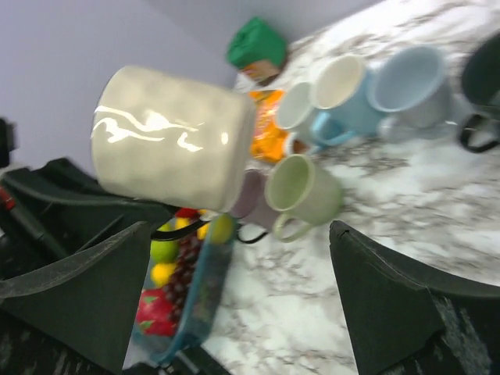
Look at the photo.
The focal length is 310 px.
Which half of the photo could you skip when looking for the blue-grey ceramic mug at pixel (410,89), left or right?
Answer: Left
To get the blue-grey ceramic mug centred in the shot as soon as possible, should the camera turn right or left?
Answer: Right
